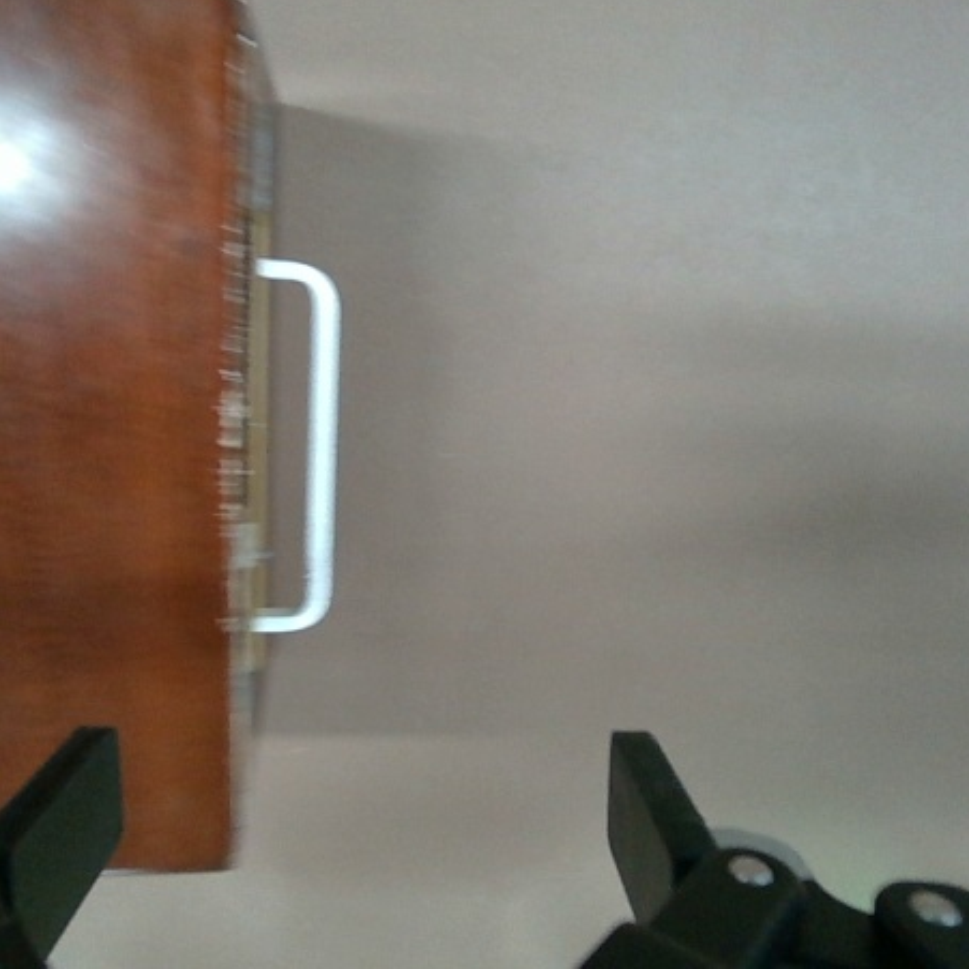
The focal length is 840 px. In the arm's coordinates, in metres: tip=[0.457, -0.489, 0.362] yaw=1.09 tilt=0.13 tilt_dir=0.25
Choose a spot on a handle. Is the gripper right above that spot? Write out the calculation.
Handle: at (321, 443)
Spot straight below the gripper: (348, 451)
Offset right in the image ≈ -0.017 m
Offset up in the image ≈ 0.006 m
Image right, in the arm's axes = (cos(yaw), sin(yaw)) = (cos(1.09), sin(1.09)) = (0.462, 0.887)
Image up, in the arm's axes = (-sin(yaw), cos(yaw)) = (-0.887, 0.462)
Move = offset right · image right + offset up · image up = -0.017 · (0.462, 0.887) + 0.006 · (-0.887, 0.462) = (-0.013, -0.012) m
New position = tip + move = (0.457, -0.489) + (-0.013, -0.012) = (0.444, -0.501) m
Distance to move = √((-0.013)² + (-0.012)²) = 0.018 m
Lined up (within 0.02 m)? 0.018 < 0.02, so yes
